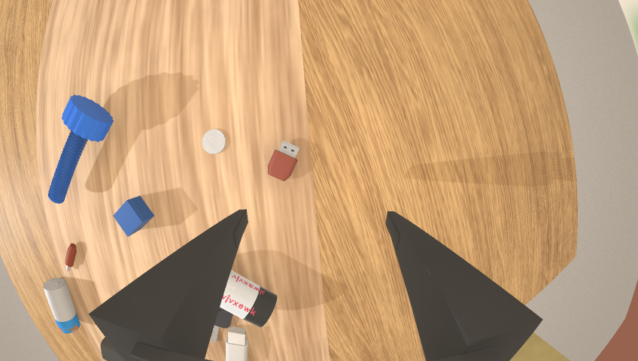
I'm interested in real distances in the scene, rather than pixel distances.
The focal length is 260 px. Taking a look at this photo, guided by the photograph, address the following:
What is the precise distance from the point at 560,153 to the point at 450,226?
21.1 centimetres

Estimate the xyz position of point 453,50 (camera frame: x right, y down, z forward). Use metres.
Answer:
(0.131, -0.127, 0.212)

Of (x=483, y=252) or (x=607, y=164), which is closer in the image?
(x=483, y=252)

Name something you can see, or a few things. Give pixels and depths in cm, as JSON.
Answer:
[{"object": "key", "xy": [221, 323], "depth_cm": 21.3}, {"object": "battery", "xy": [248, 300], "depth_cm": 18.6}, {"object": "block", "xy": [133, 215], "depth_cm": 17.5}, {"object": "coin", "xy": [214, 141], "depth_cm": 19.6}, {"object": "plug", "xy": [283, 161], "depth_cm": 19.7}, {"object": "bolt", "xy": [85, 125], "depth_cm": 14.5}]

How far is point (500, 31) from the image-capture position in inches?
8.48

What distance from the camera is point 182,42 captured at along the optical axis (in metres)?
0.184

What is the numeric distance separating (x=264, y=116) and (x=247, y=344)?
8.33 inches

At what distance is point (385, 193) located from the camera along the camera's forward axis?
8.65 inches

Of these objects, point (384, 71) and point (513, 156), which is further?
point (513, 156)

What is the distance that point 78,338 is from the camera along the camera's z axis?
0.656 ft

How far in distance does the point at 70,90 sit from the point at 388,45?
1.047 feet

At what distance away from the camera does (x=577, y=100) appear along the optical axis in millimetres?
1021

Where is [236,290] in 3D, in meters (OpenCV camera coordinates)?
(-0.064, 0.086, 0.185)

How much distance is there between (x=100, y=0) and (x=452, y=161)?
40.4 cm

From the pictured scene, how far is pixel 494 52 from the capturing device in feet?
0.712

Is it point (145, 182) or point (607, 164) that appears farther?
point (607, 164)

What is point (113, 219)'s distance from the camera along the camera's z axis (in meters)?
0.193

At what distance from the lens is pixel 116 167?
0.619 feet
